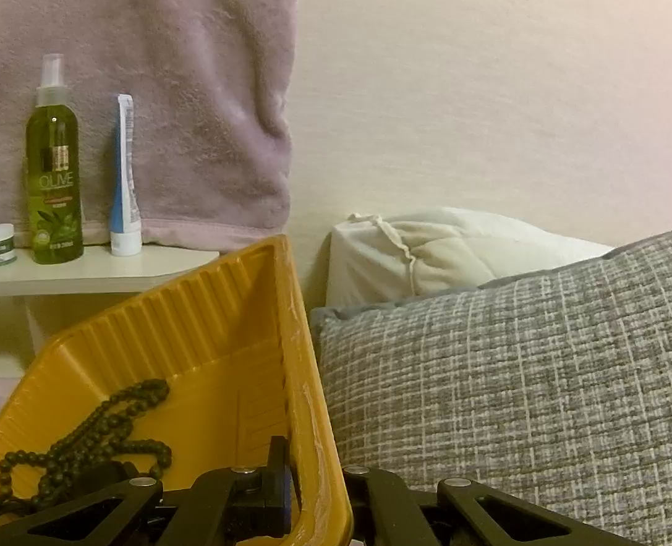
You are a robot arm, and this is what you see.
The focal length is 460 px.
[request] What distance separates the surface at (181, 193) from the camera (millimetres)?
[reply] Maybe 388 millimetres.
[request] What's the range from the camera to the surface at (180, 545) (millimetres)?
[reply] About 58 millimetres from the camera.
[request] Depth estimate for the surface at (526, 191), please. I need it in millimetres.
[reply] Estimated at 519 millimetres.
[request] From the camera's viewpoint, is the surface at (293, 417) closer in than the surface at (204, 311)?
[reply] yes
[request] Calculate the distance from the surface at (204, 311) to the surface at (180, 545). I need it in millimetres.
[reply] Around 271 millimetres.
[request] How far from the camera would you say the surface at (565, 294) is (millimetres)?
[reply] 268 millimetres, roughly.
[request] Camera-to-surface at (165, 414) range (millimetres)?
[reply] Estimated at 282 millimetres.
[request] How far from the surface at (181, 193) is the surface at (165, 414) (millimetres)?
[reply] Around 196 millimetres, point to point.
